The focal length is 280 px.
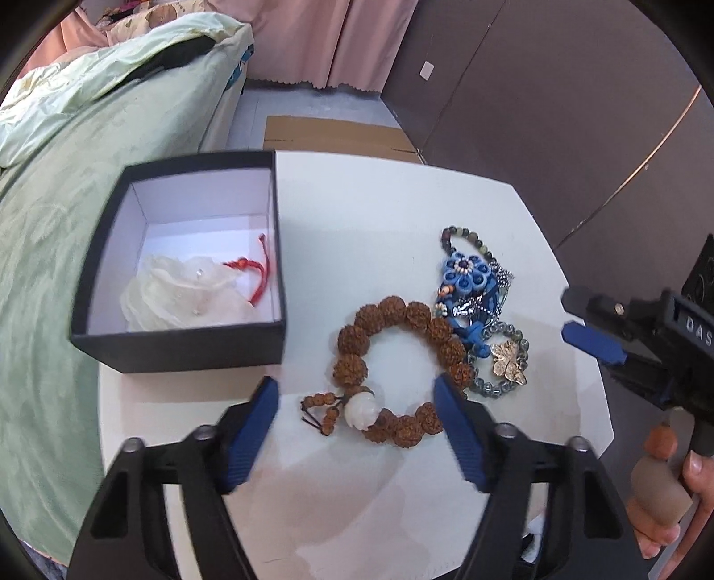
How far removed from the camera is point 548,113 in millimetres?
476

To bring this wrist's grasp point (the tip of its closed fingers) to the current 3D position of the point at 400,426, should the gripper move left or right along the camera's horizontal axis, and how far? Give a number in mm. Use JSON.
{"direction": "right", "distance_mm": 25}

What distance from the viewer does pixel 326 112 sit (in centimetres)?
112.9

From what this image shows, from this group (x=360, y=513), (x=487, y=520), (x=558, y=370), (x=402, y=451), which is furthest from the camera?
(x=558, y=370)

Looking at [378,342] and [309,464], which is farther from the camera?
[378,342]

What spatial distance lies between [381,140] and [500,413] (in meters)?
1.26

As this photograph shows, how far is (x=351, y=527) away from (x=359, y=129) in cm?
138.5

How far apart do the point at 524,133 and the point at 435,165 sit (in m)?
0.48

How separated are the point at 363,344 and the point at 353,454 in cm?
6.5

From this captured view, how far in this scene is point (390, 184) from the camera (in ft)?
0.82

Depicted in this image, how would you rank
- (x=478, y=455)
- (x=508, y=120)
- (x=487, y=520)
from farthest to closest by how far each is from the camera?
(x=508, y=120) → (x=478, y=455) → (x=487, y=520)

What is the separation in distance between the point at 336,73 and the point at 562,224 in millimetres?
1402

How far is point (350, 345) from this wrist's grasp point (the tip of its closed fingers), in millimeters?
28

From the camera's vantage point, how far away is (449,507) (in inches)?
5.30

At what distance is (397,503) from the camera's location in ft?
0.43

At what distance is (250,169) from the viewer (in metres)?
0.15

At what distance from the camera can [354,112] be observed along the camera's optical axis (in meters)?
1.20

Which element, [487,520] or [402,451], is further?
[402,451]

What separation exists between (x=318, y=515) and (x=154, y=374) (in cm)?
12.3

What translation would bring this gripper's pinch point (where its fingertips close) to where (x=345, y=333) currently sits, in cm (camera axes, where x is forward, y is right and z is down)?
(2.7, -0.6, -1.9)

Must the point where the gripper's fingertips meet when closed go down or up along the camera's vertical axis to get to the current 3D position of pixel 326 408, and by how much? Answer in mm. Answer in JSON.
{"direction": "down", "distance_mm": 24}

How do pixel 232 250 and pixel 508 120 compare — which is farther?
pixel 508 120

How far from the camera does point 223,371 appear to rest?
140 millimetres

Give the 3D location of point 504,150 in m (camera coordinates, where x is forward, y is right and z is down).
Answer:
(0.674, 0.467, -0.492)

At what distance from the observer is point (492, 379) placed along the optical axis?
184 millimetres

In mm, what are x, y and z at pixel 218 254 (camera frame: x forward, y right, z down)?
(169, -95, -35)

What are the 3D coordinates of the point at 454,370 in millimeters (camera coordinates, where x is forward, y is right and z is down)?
(168, 63, 43)
